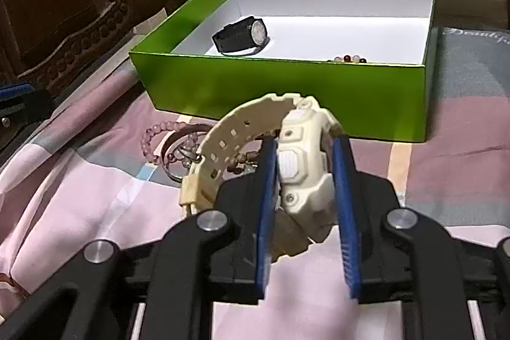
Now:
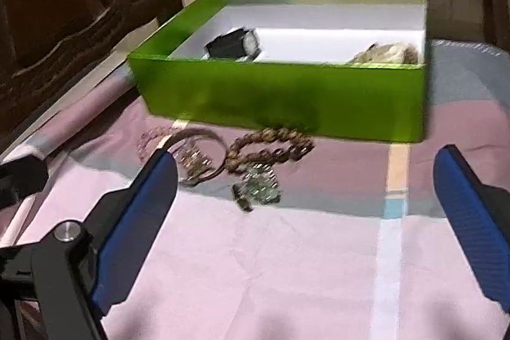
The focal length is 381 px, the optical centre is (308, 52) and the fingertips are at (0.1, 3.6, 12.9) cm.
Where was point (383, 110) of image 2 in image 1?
[389, 106]
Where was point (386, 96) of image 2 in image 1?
[391, 92]
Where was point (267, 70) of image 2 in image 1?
[269, 66]
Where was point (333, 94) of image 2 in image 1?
[338, 89]
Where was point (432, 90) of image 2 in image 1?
[442, 83]
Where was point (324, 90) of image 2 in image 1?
[329, 85]
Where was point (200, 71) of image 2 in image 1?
[203, 66]
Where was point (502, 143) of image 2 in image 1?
out of view
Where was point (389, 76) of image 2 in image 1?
[391, 73]
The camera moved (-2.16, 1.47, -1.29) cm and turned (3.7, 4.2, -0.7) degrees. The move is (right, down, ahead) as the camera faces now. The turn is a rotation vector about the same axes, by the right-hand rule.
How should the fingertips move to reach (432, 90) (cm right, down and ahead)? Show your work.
Match in image 1: (442, 83)
Lens distortion: small
Corrected for the turn = (442, 83) rotated by (-3.7, -4.2, 0.7) degrees = (412, 108)
Shift in x = 412 - 432 = -20 px
Pixels from centre = 412 - 308 = 104 px
Depth = (focal length · move right - pixels from centre · move ahead) / shift = (381 · (-2.16) - 104 · (-1.29)) / (-20) = (-822.96 - (-134.16)) / (-20) = -688.8 / (-20) = 34.4 cm
Right of the camera ≈ 11.8 cm
Down from the camera ≈ 3.6 cm
From the fingertips = (right, down, depth) - fingertips = (11.8, 3.6, 34.4) - (0.1, 3.6, 12.9) = (11.7, 0.0, 21.5) cm
Would closing now pinch that exact spot? no
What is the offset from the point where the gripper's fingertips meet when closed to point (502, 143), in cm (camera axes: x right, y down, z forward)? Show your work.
Match in image 1: out of view, so can't triangulate
Estimated depth ≈ 27.6 cm
Right of the camera ≈ 16.0 cm
Down from the camera ≈ 7.5 cm
From the fingertips = (right, down, depth) - fingertips = (16.0, 7.5, 27.6) - (0.1, 3.6, 12.9) = (15.9, 3.9, 14.7) cm
Would closing now pinch that exact spot? no
